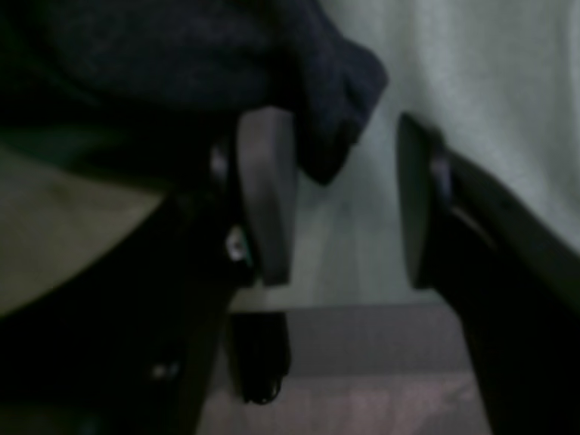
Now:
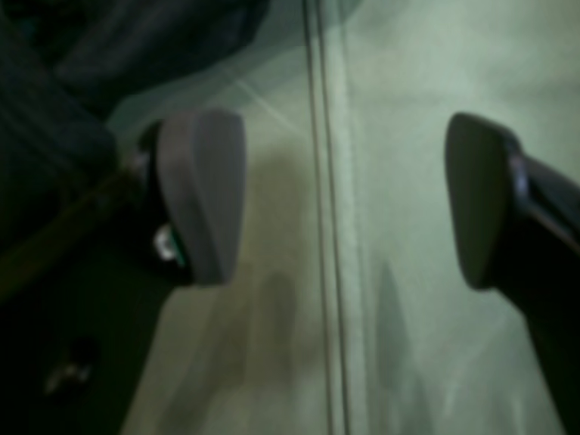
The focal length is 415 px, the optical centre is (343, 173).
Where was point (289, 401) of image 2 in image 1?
out of view
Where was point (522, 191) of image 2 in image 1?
on the gripper
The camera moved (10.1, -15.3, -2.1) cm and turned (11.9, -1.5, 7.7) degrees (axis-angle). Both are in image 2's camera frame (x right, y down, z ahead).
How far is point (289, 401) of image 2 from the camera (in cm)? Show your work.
In image 1: out of view, so can't triangulate
Depth by eye ~ 18.3 cm
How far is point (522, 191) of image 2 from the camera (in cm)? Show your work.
In image 1: it moves with the camera, so can't triangulate
Depth by eye ~ 7.3 cm
